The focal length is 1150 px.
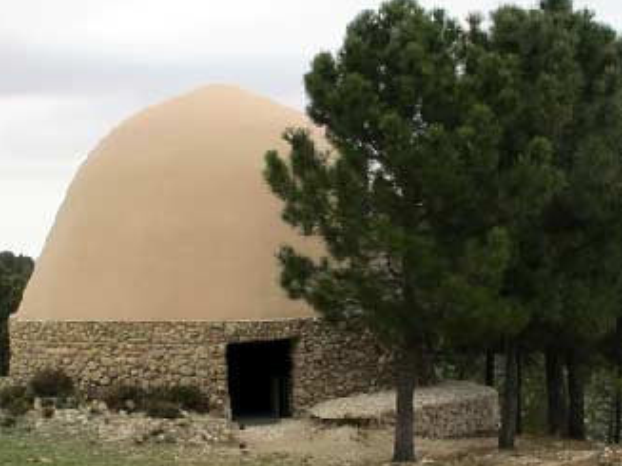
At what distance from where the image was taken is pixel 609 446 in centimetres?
2272

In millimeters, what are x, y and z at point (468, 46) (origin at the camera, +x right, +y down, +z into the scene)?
(2793, -3272, 20534)

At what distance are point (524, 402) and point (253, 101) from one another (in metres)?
12.9

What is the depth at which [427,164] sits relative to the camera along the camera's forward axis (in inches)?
757

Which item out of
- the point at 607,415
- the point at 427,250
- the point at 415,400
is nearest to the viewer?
the point at 427,250

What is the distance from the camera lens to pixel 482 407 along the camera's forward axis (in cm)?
2617

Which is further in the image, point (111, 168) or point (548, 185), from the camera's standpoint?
point (111, 168)

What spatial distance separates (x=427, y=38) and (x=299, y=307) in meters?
8.02

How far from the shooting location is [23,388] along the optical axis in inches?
980

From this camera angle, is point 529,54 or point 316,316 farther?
point 316,316

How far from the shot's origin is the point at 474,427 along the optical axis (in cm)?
2588

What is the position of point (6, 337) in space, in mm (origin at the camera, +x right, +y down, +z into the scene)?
(-9086, 3145, 34531)

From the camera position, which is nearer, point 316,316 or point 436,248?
point 436,248

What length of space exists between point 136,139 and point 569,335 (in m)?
11.6

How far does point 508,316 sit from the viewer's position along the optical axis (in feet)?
63.5

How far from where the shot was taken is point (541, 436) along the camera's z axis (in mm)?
25067

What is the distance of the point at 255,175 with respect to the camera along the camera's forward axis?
27062mm

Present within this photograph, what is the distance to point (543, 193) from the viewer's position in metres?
19.7

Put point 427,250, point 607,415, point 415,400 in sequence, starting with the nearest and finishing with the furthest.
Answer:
point 427,250
point 415,400
point 607,415

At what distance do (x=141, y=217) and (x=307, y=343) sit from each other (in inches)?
187

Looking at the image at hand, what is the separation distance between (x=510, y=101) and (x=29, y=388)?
41.5ft

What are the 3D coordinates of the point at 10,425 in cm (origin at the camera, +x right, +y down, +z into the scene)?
(-597, 383, 2283)

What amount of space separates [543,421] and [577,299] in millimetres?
13898
